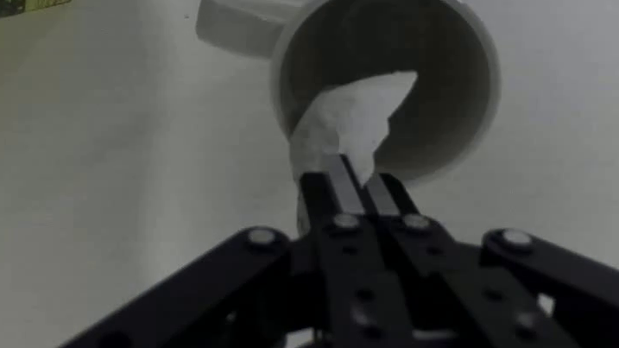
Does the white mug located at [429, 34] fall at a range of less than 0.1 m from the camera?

Nope.

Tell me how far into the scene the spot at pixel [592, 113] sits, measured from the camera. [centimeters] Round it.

31

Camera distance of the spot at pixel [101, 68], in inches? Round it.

13

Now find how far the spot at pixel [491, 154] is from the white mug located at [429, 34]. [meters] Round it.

0.07

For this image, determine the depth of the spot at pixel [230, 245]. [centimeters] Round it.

12

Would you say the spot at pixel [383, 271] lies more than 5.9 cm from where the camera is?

Yep.

